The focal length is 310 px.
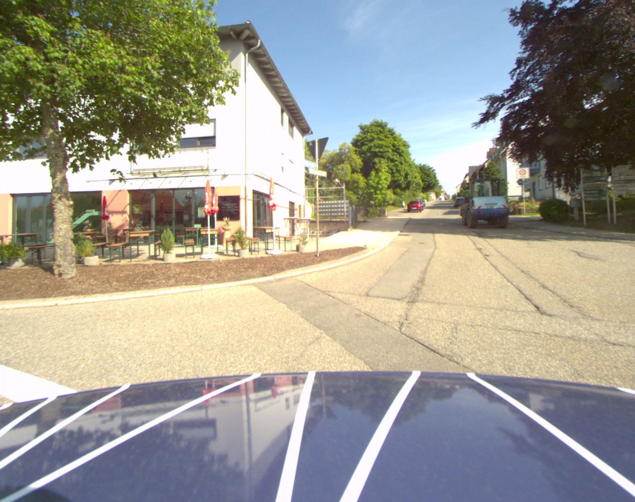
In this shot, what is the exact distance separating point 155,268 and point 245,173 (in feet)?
20.3

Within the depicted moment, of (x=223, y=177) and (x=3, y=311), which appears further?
(x=223, y=177)

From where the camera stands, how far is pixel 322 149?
869 centimetres

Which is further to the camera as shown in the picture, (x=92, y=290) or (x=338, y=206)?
(x=338, y=206)

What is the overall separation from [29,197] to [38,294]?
39.7ft

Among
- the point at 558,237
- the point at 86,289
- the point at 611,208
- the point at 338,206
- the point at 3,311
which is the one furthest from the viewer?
the point at 338,206

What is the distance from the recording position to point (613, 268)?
282 inches

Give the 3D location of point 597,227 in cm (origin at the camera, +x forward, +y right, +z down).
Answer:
(1396, 1238, -108)

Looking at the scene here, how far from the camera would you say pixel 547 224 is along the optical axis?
15689 mm

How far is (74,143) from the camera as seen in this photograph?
8359 millimetres

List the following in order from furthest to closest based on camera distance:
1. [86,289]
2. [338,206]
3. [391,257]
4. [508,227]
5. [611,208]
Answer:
[338,206]
[611,208]
[508,227]
[391,257]
[86,289]

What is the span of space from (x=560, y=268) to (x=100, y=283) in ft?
33.8

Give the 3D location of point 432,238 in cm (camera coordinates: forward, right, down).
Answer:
(1285, 472, -56)

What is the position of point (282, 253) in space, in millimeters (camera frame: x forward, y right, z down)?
(10212, -1161, 61)

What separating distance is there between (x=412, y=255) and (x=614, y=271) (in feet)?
14.3

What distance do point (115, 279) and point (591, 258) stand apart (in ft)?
38.1

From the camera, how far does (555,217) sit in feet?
57.7

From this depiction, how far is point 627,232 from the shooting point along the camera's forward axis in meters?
12.7

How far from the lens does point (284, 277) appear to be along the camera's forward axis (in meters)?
7.65

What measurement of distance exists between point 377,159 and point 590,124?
2236cm

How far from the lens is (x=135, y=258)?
8.98 meters

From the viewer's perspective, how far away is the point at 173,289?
6.58m
